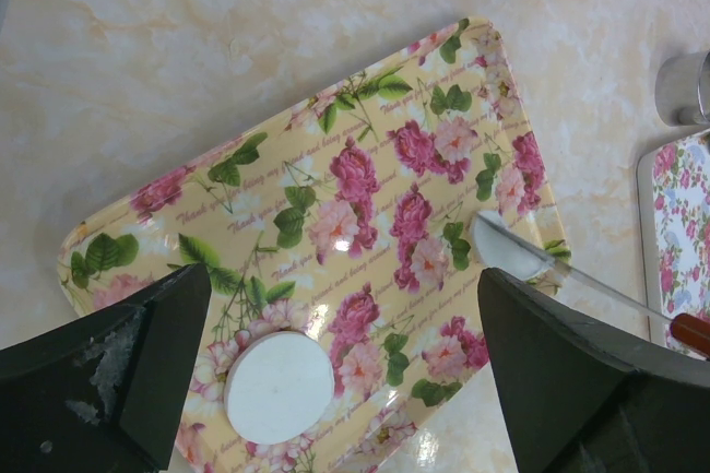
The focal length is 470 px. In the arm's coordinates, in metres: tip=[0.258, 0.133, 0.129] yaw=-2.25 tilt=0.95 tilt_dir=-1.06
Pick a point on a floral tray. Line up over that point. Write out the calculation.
Floral tray: pixel (320, 211)
Where the gripper would land: (240, 252)
Offset right in the picture ~ 0.046 m
Offset up in the picture ~ 0.022 m
Picture right, in the arm's axes = (cos(yaw), sin(yaw)) = (cos(-2.25), sin(-2.25)) = (-0.628, -0.778)
Picture up, in the arm's axes = (-sin(yaw), cos(yaw)) = (0.778, -0.628)
Move = offset right * picture right + offset up * picture up = 0.046 * (-0.628, -0.778) + 0.022 * (0.778, -0.628) = (-0.012, -0.050) m
Target = tip + move = (0.258, 0.133) + (-0.012, -0.050) = (0.246, 0.083) m
Length of the move = sqrt((-0.012)**2 + (-0.050)**2) = 0.051 m
Lined up to begin with (within 0.02 m)? 0.051 >= 0.02, so no
